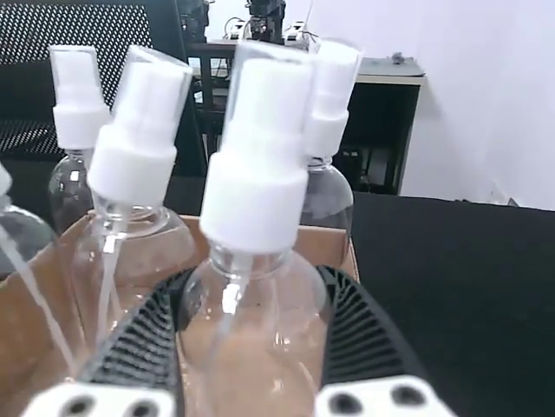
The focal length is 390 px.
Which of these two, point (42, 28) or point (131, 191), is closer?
point (131, 191)

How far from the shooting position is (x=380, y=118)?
5.853ft

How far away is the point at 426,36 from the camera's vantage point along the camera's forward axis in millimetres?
1727

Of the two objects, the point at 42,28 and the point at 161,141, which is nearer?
the point at 161,141

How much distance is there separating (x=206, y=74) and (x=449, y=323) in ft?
4.117

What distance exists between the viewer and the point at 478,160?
1690 millimetres

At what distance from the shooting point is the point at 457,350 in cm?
21.0

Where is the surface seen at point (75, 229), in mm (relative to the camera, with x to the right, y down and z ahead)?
(-91, 12, 183)

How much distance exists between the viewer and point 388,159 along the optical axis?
186.0 centimetres

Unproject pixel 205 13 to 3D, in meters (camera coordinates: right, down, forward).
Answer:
(-0.221, -0.634, 1.316)

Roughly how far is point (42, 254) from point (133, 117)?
7.5 cm

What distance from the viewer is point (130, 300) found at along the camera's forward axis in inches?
5.37

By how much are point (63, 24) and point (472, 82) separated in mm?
1627

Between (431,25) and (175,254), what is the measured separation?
1.889 m

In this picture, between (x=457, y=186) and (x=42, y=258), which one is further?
(x=457, y=186)

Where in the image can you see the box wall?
(334, 246)

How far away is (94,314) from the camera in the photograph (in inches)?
5.52

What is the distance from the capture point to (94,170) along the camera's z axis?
0.386ft
